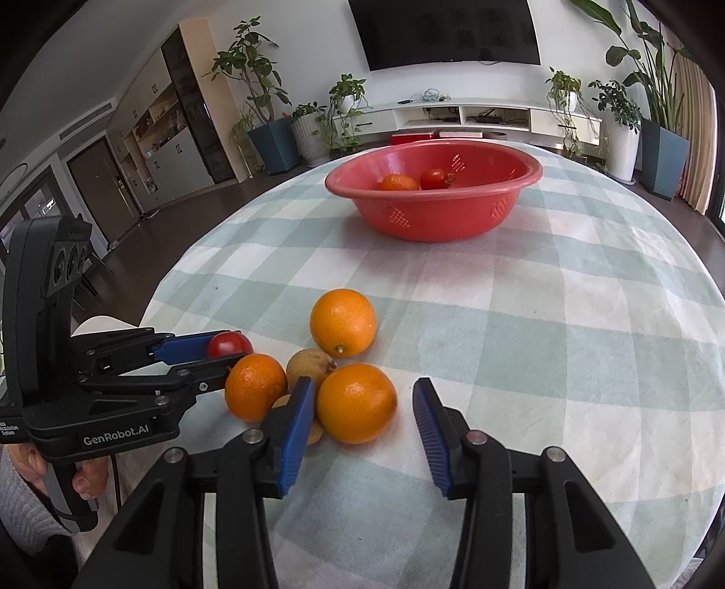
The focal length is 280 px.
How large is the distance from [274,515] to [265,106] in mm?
2935

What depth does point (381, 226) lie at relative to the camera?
0.22 m

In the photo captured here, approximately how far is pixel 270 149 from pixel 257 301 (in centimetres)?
254.4

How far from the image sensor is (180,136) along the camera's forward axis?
2.40m

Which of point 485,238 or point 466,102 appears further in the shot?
point 466,102

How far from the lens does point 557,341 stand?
5.32 inches

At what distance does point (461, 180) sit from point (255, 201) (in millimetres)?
329

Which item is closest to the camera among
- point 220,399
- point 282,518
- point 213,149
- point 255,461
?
point 255,461

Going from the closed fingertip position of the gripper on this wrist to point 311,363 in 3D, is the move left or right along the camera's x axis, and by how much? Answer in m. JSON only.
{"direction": "left", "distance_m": 0.028}

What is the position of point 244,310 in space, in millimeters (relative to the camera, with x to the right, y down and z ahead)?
(-100, -4, 220)

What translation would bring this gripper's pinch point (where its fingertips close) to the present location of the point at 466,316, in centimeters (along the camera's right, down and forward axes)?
(6.3, -3.6, 3.6)

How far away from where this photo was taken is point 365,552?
8.6cm

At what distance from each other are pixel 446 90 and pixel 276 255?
2226 millimetres

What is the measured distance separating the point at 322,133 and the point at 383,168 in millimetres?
2186

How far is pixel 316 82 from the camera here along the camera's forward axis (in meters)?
1.75

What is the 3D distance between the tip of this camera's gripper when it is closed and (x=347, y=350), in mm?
29

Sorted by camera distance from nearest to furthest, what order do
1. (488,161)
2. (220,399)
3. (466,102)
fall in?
1. (220,399)
2. (488,161)
3. (466,102)

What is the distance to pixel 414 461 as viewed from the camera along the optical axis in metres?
0.11

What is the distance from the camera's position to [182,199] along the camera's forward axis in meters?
3.29

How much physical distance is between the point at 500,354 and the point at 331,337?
9.5 cm

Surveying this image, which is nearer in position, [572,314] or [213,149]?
[572,314]

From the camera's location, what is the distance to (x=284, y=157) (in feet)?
7.18

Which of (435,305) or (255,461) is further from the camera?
(435,305)

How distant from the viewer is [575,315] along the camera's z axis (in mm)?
142

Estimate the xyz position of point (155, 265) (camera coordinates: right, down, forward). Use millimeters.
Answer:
(-1771, -427, 1858)

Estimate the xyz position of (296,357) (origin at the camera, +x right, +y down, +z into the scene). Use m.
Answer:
(-0.036, 0.022, 0.145)

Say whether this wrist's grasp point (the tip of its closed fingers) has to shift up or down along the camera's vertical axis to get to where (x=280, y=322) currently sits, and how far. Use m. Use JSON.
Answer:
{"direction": "up", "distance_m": 0.031}
